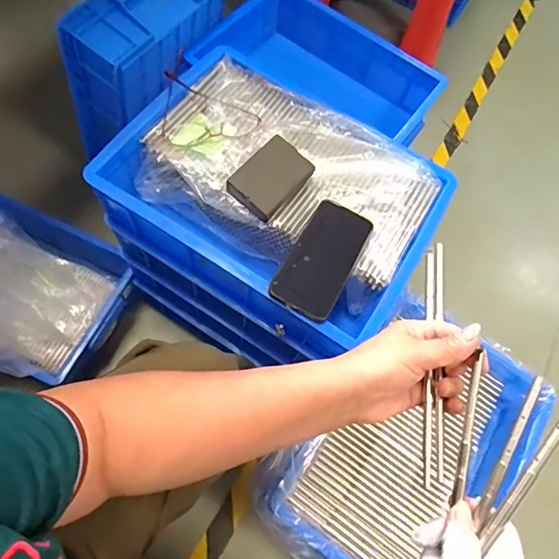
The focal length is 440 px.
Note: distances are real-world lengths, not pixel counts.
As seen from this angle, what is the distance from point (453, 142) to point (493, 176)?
0.458 feet

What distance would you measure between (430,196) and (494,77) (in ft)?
3.070

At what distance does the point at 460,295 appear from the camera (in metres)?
0.912

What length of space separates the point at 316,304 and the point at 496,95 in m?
1.130

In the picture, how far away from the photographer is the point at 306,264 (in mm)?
526

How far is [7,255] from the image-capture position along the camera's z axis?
0.754 metres

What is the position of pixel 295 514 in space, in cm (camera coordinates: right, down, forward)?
(2.2, 31.9, 59.9)

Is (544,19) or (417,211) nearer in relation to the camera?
(417,211)

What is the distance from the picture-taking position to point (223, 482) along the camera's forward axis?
788mm

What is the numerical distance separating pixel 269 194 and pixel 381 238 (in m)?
0.155

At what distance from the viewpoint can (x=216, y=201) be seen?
56.2 cm

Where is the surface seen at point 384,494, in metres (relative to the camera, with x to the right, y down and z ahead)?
(0.151, 0.309, 0.634)

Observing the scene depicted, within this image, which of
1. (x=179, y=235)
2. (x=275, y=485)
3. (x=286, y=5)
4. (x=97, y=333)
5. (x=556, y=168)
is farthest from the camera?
(x=556, y=168)

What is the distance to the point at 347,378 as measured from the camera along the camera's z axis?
0.346 meters

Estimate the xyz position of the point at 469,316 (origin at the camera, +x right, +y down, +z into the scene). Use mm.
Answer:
(380, 73, 883)

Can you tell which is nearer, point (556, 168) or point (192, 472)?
point (192, 472)

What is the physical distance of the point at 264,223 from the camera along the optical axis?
1.879ft

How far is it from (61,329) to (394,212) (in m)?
0.572

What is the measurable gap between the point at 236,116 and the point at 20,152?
31.19 inches

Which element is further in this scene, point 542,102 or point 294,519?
point 542,102

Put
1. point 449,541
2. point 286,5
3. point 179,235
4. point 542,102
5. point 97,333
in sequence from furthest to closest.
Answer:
point 542,102 > point 286,5 > point 97,333 > point 179,235 > point 449,541

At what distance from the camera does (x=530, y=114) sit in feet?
4.182

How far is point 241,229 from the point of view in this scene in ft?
2.047
